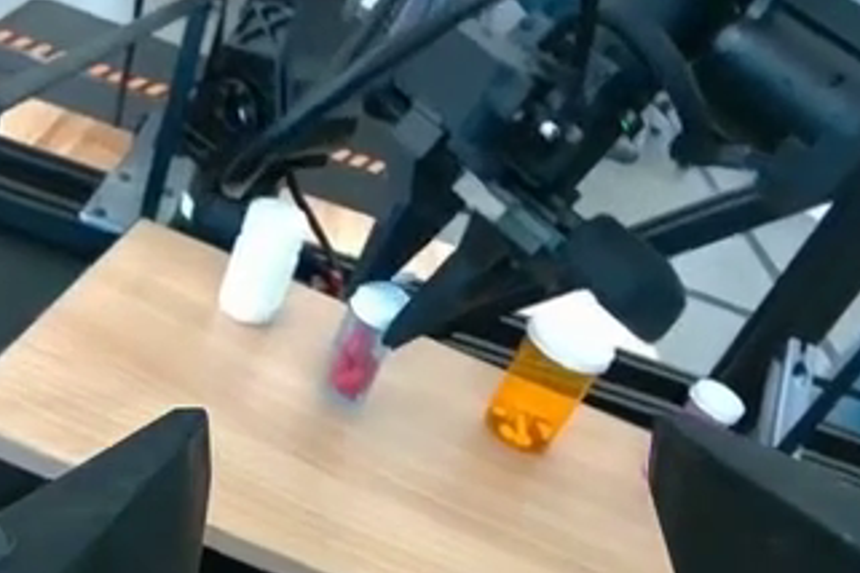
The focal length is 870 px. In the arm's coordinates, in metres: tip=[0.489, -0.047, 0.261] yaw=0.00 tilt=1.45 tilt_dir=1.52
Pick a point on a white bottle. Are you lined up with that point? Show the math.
White bottle: pixel (274, 228)
Where the gripper would land if lowered straight down: below the picture
Offset right in the picture ≈ -0.010 m
Offset up in the picture ≈ 0.322 m
Picture right, in the arm's axes = (cos(yaw), sin(yaw)) = (cos(0.00), sin(0.00)) = (1.000, 0.000)
Picture up, in the arm's axes = (-sin(yaw), cos(yaw)) = (0.000, 1.000)
Move = offset right × picture right + offset up × picture up = -0.010 × (1.000, 0.000) + 0.322 × (0.000, 1.000) = (-0.010, 0.322) m
Target = tip + move = (0.489, -0.047) + (-0.010, 0.322) = (0.479, 0.275) m
Length of the move = √((-0.010)² + 0.322²) = 0.322 m
Lined up (within 0.02 m)? 0.322 ≥ 0.02, so no
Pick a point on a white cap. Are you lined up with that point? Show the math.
White cap: pixel (571, 328)
Where the gripper would land if lowered straight down: below the picture
Offset right in the picture ≈ 0.147 m
Offset up in the picture ≈ 0.296 m
Picture right, in the arm's axes = (cos(yaw), sin(yaw)) = (cos(0.00), sin(0.00)) = (1.000, 0.000)
Picture up, in the arm's axes = (-sin(yaw), cos(yaw)) = (0.000, 1.000)
Move = offset right × picture right + offset up × picture up = 0.147 × (1.000, 0.000) + 0.296 × (0.000, 1.000) = (0.147, 0.296) m
Target = tip + move = (0.489, -0.047) + (0.147, 0.296) = (0.636, 0.249) m
Length of the move = √(0.147² + 0.296²) = 0.330 m
Lined up (within 0.02 m)? 0.330 ≥ 0.02, so no
